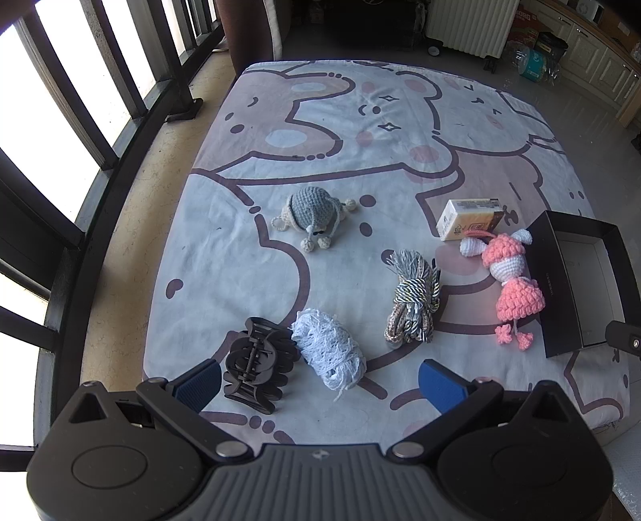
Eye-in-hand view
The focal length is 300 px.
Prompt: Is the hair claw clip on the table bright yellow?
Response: No, the claw clip is dark brown or black.

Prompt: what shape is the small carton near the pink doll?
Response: Rectangular box

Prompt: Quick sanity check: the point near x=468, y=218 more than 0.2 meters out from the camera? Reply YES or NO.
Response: YES

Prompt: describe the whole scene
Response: A table covered with a pale cartoon-print cloth holds two crochet toys, a hair claw clip, two bundles of cord or yarn, a small carton and an open box. Black railings run along the left side, and cabinets stand in the background at the upper right. Black gripper parts with blue pads are at the bottom of the view.

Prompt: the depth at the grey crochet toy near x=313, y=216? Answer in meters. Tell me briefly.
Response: 0.313 meters, roughly.

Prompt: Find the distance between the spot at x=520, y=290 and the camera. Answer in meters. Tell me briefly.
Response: That's 0.280 meters.

